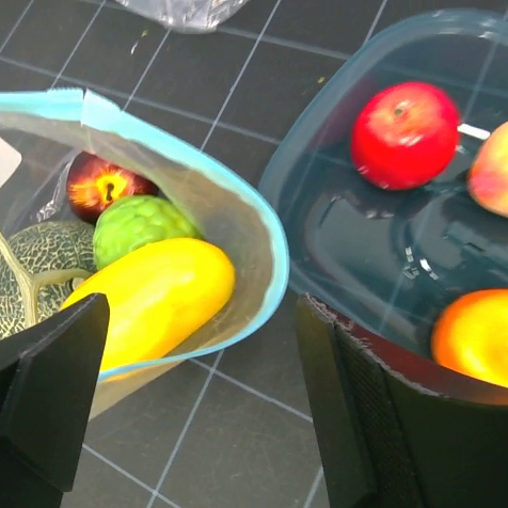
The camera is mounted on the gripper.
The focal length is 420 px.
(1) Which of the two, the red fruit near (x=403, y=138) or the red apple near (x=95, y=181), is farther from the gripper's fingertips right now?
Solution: The red fruit
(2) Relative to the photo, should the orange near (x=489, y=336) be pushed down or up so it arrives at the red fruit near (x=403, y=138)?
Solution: Up
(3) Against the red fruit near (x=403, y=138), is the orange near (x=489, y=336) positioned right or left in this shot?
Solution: Right
